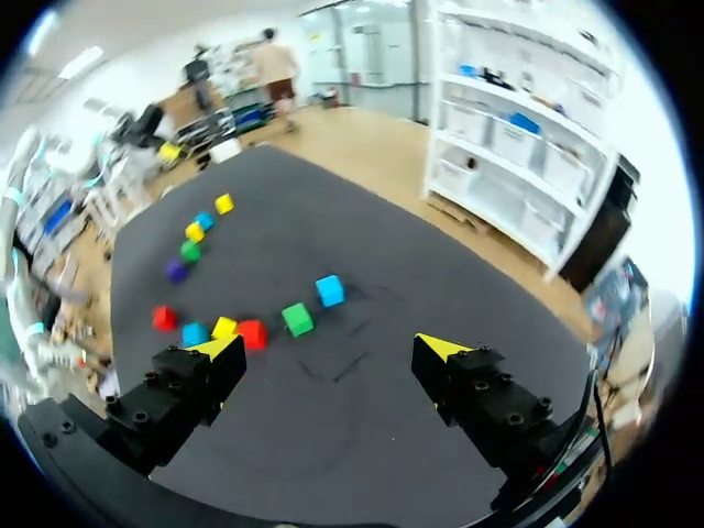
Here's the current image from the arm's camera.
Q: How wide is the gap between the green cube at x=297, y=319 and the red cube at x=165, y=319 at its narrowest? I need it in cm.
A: 20.7 centimetres
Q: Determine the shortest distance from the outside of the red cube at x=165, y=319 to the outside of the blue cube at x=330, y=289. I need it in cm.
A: 25.7 centimetres
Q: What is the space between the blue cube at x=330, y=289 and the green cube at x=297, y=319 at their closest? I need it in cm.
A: 2.7 centimetres
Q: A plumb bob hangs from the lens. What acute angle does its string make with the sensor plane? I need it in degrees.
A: 51°
